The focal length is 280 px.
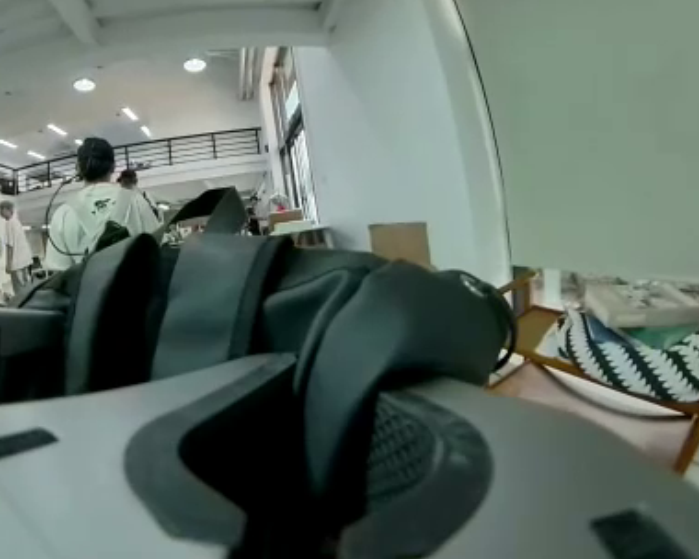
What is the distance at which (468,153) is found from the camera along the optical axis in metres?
1.116

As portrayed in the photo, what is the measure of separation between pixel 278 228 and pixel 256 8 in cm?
185.7

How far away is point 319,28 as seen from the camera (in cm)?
168.3

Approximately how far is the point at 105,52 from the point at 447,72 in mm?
2346

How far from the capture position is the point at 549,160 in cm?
96.1

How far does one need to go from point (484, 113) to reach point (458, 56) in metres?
0.303

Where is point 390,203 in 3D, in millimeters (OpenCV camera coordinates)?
(281, -494, 1786)

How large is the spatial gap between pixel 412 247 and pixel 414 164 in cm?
48.7

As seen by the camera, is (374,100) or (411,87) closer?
(411,87)

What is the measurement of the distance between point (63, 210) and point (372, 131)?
183.0 centimetres

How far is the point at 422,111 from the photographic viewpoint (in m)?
1.233

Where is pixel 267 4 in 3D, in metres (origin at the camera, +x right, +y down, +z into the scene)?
(-0.580, -2.107, 1.431)

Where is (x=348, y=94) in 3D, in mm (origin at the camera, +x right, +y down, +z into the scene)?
(28, -1423, 1858)

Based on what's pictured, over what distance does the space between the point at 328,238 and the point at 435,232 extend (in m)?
1.030

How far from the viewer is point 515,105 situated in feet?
3.228

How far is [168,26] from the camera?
1241 mm

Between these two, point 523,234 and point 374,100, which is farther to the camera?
point 374,100

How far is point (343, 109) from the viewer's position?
6.651 ft

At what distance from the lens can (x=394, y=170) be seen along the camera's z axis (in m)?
1.634

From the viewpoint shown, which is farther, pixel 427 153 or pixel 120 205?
pixel 427 153

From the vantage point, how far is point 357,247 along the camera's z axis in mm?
2456
